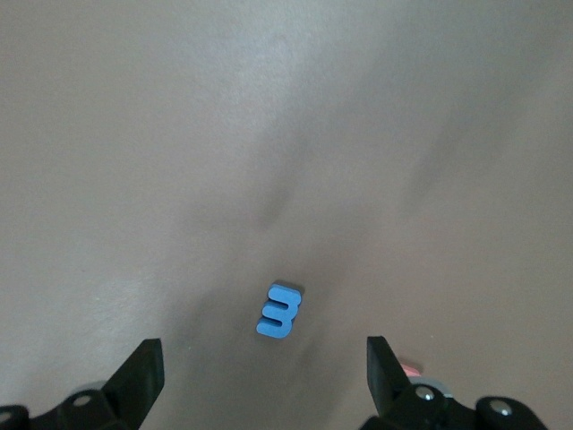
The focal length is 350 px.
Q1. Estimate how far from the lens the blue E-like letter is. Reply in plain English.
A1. About 24 centimetres.

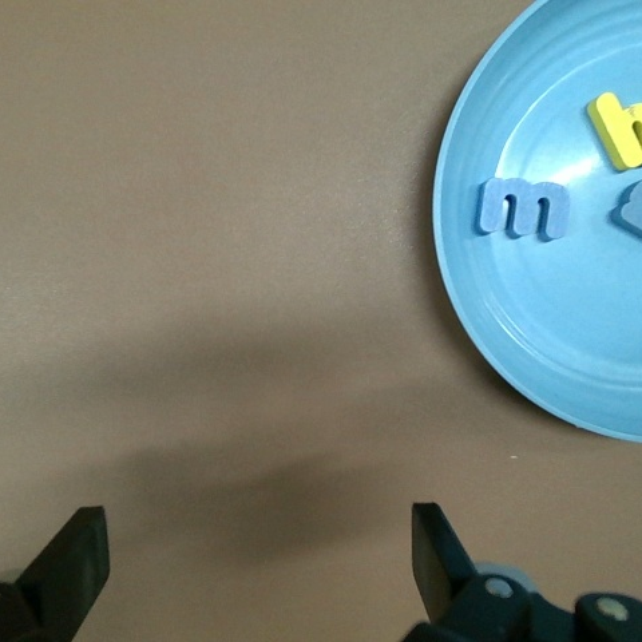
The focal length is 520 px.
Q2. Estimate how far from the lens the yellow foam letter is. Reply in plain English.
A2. About 21 centimetres.

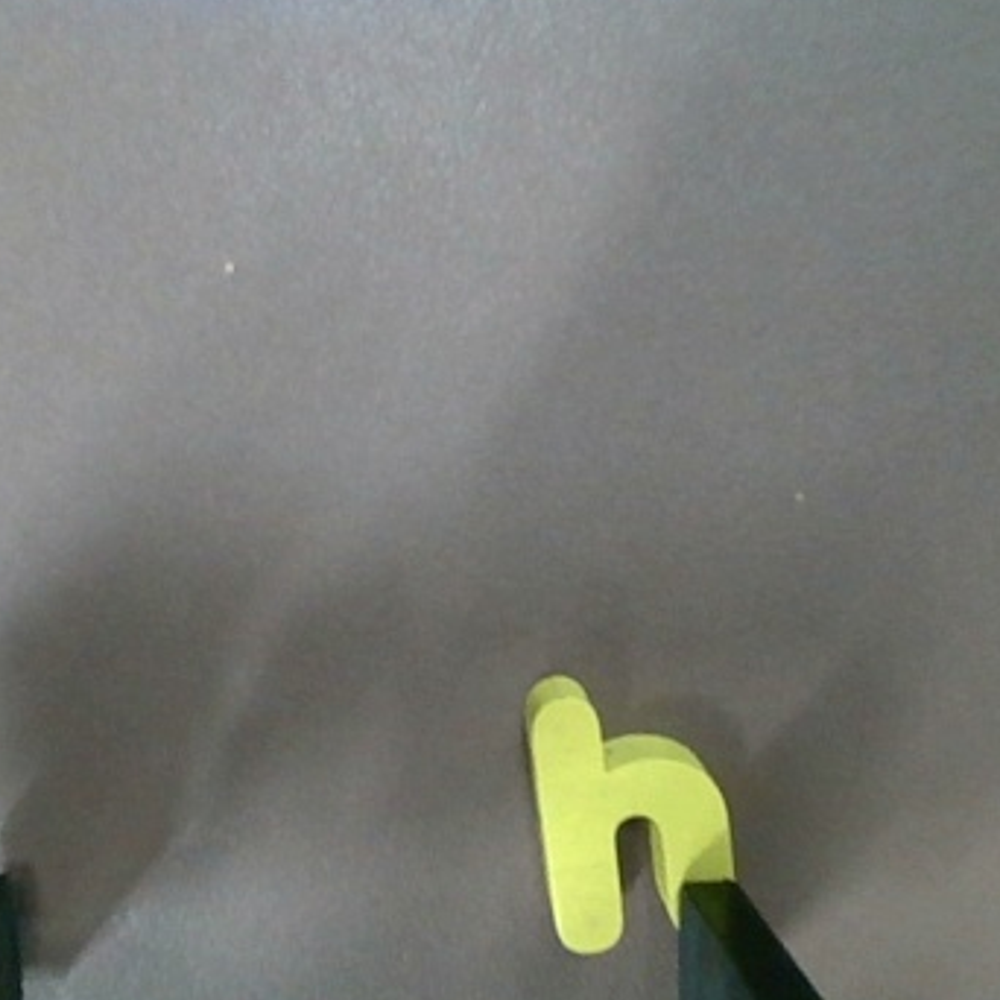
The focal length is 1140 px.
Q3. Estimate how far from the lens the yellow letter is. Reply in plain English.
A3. About 14 centimetres.

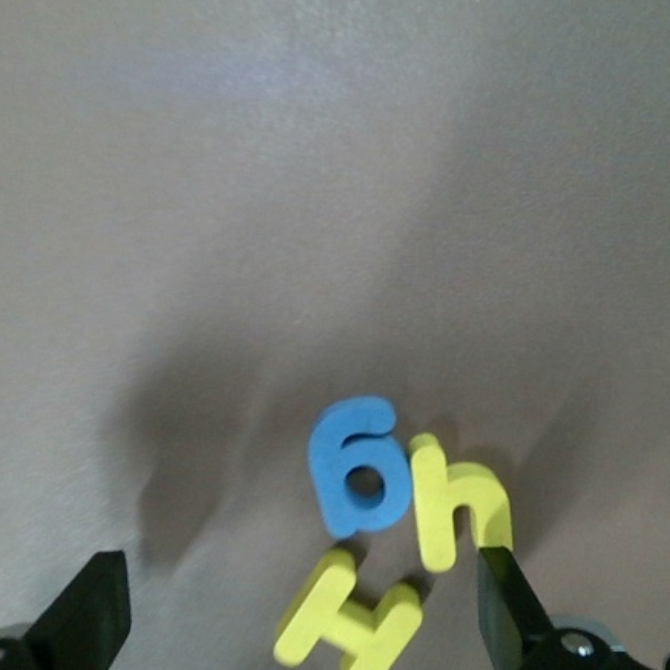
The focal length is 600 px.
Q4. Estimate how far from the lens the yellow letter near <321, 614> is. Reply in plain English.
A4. About 15 centimetres.

